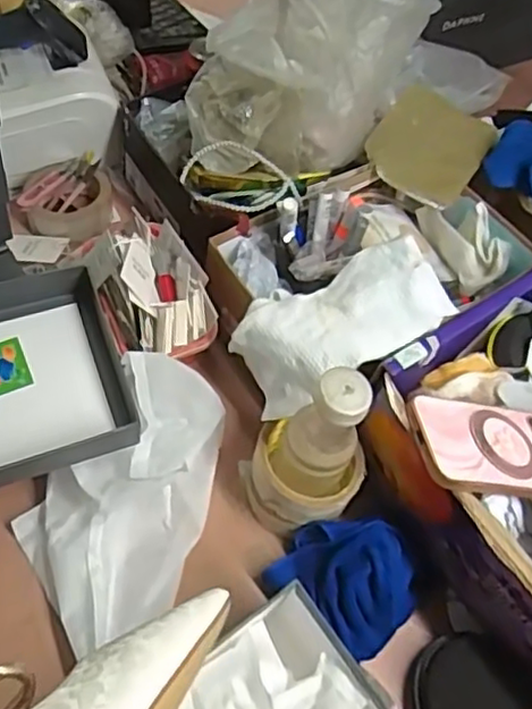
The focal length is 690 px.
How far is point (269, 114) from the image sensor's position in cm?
65.6

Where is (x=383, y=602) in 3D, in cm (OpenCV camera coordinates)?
(8.8, 18.4, 58.1)

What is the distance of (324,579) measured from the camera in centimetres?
59.4

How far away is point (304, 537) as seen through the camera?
61.3cm

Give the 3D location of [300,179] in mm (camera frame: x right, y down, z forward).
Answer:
(36, -186, 715)

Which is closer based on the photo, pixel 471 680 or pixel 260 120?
pixel 471 680

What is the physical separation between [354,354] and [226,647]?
0.779 ft

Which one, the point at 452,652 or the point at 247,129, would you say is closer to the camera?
the point at 452,652

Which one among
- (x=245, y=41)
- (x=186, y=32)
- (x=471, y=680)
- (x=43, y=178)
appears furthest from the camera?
(x=186, y=32)

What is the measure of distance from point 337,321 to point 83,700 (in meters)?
0.37

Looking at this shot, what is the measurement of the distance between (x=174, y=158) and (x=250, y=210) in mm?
184

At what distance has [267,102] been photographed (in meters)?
0.65

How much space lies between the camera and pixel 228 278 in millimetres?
675

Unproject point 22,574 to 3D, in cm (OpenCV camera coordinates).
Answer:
(-20.4, 17.9, 59.7)

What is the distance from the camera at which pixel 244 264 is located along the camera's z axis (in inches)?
26.71

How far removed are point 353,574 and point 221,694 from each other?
13.5cm

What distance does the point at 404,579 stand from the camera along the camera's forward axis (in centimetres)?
60.6

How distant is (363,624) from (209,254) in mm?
343

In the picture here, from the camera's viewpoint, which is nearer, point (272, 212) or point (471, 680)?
point (471, 680)

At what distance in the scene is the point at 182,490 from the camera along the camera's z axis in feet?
2.07

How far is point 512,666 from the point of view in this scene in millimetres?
595

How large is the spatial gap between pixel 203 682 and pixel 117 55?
76.1 centimetres

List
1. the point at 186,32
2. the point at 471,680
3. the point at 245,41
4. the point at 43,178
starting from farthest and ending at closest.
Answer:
the point at 186,32 → the point at 43,178 → the point at 245,41 → the point at 471,680
